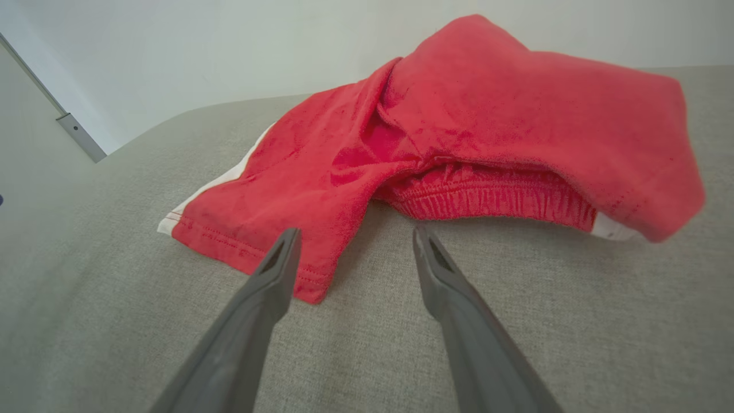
Quick one: depth of the surface at x=374, y=390 (m)? No need to be exact. Just the number.
=> 0.12
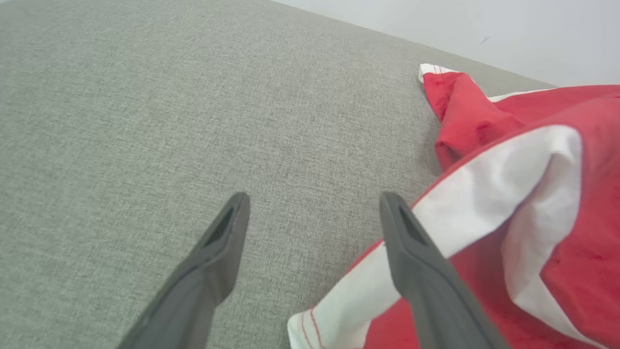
Quick one: depth of the surface at x=281, y=52 (m)? No need to be exact. Just the number.
=> 0.28
